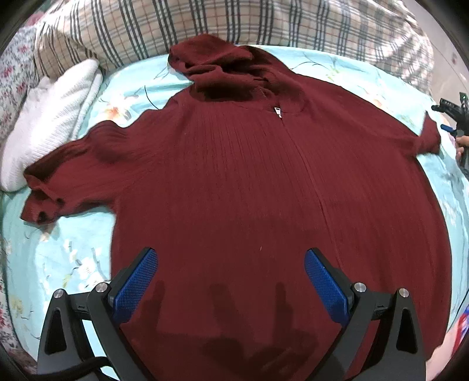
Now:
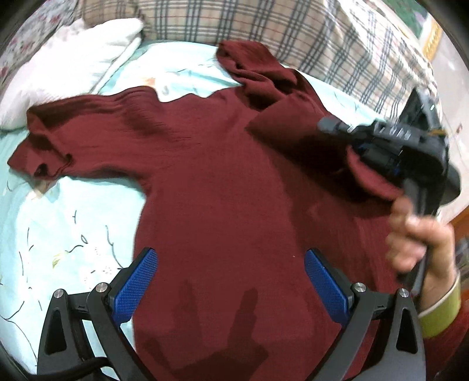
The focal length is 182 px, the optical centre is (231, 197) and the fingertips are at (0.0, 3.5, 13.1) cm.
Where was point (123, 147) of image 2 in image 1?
[96, 180]
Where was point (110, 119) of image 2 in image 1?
[84, 158]
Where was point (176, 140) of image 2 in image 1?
[139, 158]
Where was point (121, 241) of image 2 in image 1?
[104, 258]
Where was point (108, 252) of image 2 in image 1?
[95, 269]
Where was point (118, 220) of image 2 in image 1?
[99, 242]
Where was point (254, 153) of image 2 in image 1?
[210, 146]
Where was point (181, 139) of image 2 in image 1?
[143, 155]
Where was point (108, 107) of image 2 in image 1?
[81, 149]
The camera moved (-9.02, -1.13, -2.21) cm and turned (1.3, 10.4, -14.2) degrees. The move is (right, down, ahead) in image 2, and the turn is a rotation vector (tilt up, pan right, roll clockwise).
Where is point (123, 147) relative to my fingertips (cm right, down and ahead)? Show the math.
In image 1: (96, 180)
Lens distortion: too large to triangulate
Depth ≈ 19.7 cm
Right of the camera ≈ -13.7 cm
Down from the camera ≈ -6.4 cm
Offset = (right, down, depth) − fingertips = (-13.7, -6.4, 19.7) − (0.0, 3.5, 13.1) = (-13.7, -9.9, 6.6) cm
Between the fingers? no
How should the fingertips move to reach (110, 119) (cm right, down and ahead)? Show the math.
In image 1: (84, 158)
Lens distortion: too large to triangulate
Depth ≈ 20.3 cm
Right of the camera ≈ -17.4 cm
Down from the camera ≈ -11.3 cm
Offset = (right, down, depth) − fingertips = (-17.4, -11.3, 20.3) − (0.0, 3.5, 13.1) = (-17.4, -14.8, 7.2) cm
Between the fingers? no
